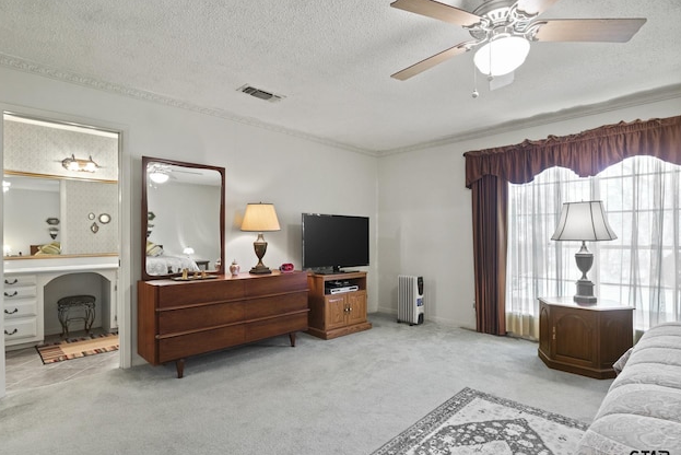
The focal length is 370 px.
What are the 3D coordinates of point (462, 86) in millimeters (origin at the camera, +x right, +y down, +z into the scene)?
(1090, -1252, 3272)

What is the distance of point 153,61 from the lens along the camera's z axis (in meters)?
2.78

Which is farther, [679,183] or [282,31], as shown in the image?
[679,183]

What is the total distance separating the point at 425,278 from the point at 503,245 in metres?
1.23

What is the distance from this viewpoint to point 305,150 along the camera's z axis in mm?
4838

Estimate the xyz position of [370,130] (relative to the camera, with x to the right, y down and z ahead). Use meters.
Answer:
(0.37, -1.23, 4.65)

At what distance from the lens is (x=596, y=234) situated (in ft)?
10.6

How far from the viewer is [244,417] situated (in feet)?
7.98

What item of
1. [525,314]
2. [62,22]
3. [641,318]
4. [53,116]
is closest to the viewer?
[62,22]

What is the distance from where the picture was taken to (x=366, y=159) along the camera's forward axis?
5.74 metres

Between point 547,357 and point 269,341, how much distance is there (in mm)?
2806

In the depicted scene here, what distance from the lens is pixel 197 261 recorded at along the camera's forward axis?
12.3 feet

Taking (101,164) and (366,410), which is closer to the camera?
(366,410)

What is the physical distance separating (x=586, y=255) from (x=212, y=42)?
11.8 ft

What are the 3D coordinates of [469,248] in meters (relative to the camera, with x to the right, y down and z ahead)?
(1.68, 0.28, 4.78)

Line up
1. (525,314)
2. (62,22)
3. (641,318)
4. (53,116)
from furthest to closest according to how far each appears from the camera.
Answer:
(525,314) > (641,318) > (53,116) > (62,22)

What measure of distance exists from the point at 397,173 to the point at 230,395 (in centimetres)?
393

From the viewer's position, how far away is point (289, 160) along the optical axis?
15.2 feet

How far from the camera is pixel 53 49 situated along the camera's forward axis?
8.52 feet

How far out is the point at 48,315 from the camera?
4.41m

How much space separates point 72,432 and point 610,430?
110 inches

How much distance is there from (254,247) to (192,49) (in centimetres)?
207

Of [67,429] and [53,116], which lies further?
[53,116]
